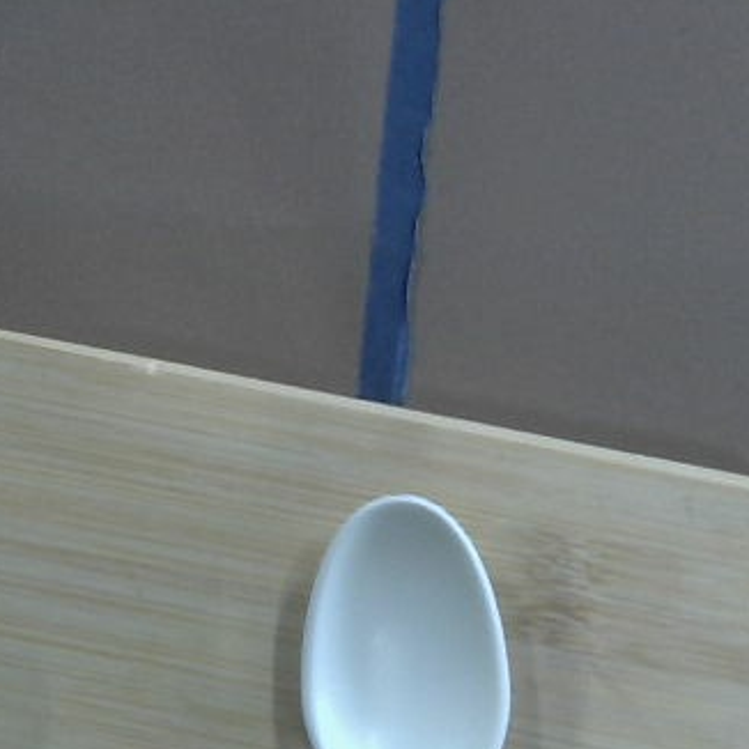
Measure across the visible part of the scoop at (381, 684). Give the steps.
True size ≈ 3.3 cm
Opposite edges: (302, 684), (508, 684)
Size in pixels = 508 - 302 = 206 px
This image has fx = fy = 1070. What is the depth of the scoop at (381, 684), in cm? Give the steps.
Distance = focal length * true size / size in pixels = 1070 * 3.3 / 206 = 17.1 cm
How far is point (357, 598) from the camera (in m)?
0.176
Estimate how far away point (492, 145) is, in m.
0.209
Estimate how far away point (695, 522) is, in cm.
18.4
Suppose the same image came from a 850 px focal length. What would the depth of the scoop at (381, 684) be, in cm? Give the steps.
Distance = focal length * true size / size in pixels = 850 * 3.3 / 206 = 13.6 cm
